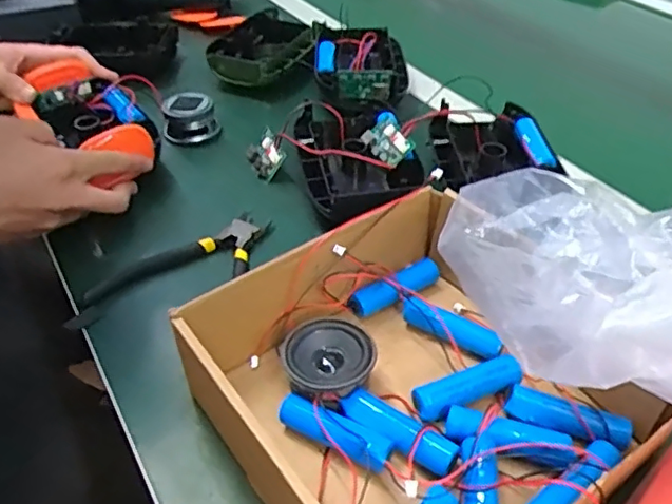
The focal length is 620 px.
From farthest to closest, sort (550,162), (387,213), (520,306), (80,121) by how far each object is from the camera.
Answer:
(80,121), (550,162), (387,213), (520,306)

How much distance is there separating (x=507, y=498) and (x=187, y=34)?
2.165 ft

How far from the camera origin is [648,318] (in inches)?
7.42

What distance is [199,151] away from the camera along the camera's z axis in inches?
24.06

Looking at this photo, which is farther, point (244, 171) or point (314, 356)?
point (244, 171)

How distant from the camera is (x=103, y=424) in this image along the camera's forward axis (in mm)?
515

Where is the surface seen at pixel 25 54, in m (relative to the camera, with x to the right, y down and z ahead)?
(-0.303, -0.193, 0.611)

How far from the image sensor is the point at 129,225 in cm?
52.7

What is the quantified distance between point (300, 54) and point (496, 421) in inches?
18.81

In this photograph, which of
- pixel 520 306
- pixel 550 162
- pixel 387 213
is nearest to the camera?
pixel 520 306

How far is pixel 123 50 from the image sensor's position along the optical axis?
695mm

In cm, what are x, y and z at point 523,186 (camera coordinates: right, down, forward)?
(11.9, -4.2, 39.5)

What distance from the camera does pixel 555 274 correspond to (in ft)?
0.916

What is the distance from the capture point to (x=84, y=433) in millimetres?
512

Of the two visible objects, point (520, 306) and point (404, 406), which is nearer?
point (520, 306)

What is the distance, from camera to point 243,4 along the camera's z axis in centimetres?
87.1

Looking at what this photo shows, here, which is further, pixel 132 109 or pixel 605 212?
pixel 132 109

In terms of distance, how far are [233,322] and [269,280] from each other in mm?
33

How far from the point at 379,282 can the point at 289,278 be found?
67 millimetres

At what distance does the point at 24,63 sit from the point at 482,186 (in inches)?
18.63

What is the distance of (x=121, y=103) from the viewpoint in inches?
22.95

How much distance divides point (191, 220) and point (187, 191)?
34mm

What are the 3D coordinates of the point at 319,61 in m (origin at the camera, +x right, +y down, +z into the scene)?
(-0.018, -0.202, 0.662)
